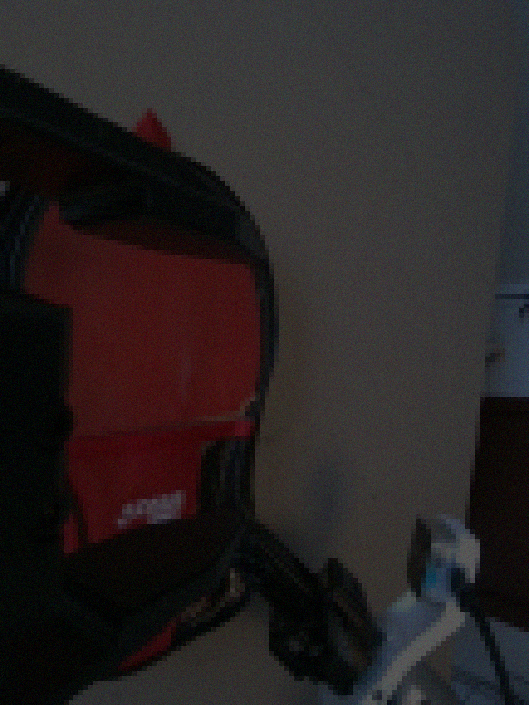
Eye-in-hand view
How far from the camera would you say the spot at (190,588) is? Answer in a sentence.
Measured from the camera, the spot at (190,588) is 9.2 cm away.
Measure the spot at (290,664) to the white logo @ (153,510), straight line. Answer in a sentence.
The estimated distance from the white logo @ (153,510) to the spot at (290,664) is 12.4 cm.
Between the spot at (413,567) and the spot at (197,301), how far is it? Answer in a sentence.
Going straight from the spot at (197,301) to the spot at (413,567) covers 21.0 cm.
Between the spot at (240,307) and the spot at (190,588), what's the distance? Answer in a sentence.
The actual distance between the spot at (240,307) and the spot at (190,588) is close to 19.8 cm.
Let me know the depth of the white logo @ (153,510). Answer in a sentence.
The camera is separated from the white logo @ (153,510) by 22.6 cm.
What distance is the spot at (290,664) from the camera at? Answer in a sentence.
The estimated depth of the spot at (290,664) from the camera is 24.9 cm.
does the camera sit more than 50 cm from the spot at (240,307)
Nope.
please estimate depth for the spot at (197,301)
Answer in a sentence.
The distance between the lens and the spot at (197,301) is 25.6 cm.
